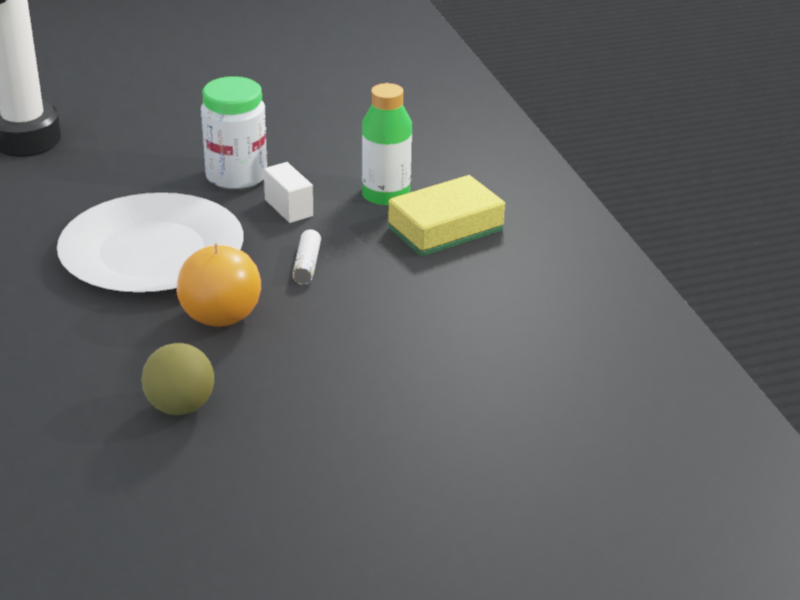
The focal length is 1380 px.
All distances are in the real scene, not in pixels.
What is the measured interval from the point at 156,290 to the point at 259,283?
99 mm

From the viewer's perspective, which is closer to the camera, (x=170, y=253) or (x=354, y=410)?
(x=354, y=410)

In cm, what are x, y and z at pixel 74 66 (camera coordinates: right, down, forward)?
(-38.3, -27.5, 161.9)

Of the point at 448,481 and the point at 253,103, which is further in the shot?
the point at 253,103

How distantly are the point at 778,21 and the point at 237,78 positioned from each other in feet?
9.312

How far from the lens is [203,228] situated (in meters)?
1.316

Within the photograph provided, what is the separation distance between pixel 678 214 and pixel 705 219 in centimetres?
5.9

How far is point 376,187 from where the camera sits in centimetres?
136.3

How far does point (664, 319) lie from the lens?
3.999 feet

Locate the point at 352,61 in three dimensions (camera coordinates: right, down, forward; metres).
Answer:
(-0.057, -0.285, 1.643)

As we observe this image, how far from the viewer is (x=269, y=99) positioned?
1.557m

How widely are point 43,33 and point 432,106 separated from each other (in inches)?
20.01

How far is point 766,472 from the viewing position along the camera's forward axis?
1055 millimetres

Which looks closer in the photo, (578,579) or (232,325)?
(578,579)

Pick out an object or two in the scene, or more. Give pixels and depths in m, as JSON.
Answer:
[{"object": "ball", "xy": [177, 379], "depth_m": 1.063}, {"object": "bottle", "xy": [386, 146], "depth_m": 1.334}]

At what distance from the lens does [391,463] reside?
105.6 cm

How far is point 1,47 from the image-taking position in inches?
54.37

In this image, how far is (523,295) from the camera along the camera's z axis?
4.087ft
